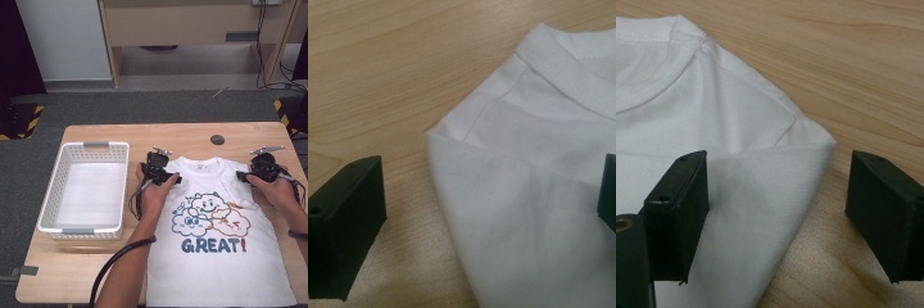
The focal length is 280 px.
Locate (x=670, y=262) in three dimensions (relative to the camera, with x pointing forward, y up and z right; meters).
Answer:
(0.066, -0.026, -0.024)

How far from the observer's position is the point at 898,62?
140 mm

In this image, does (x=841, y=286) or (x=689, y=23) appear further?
(x=689, y=23)

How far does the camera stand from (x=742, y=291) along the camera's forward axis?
0.095 meters

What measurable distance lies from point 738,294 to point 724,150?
5.2 centimetres

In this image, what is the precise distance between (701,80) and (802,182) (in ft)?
0.231

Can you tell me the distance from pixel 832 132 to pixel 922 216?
61 millimetres

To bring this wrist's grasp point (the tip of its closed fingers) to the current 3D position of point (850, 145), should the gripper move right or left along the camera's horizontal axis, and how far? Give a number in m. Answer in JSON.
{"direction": "right", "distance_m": 0.031}

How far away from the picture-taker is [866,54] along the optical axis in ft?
0.465

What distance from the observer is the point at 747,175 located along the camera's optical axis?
94 mm

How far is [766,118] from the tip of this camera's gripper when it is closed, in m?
0.023

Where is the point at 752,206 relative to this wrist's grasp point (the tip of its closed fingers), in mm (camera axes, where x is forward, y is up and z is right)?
(-13, -12, -9)

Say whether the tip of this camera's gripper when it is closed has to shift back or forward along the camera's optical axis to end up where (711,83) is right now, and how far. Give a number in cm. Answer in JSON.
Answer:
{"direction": "forward", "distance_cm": 1.9}

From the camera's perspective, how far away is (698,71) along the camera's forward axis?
135 millimetres

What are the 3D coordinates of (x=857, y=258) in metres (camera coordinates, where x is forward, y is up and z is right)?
(0.101, -0.037, 0.031)

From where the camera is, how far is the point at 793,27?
14.9 cm

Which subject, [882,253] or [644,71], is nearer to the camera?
[882,253]

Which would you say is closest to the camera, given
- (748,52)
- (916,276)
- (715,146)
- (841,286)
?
(916,276)

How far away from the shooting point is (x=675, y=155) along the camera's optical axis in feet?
0.379

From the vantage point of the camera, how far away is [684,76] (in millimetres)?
134

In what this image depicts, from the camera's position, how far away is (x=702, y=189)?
0.085 m

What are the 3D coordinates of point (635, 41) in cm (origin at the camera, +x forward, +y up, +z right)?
(14.3, 5.9, -7.1)

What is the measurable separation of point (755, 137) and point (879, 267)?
0.064m

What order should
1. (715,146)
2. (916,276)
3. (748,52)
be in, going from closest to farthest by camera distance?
(916,276) → (715,146) → (748,52)

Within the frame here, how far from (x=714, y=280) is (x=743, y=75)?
9.1 cm

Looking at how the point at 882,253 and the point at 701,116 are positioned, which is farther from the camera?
the point at 701,116
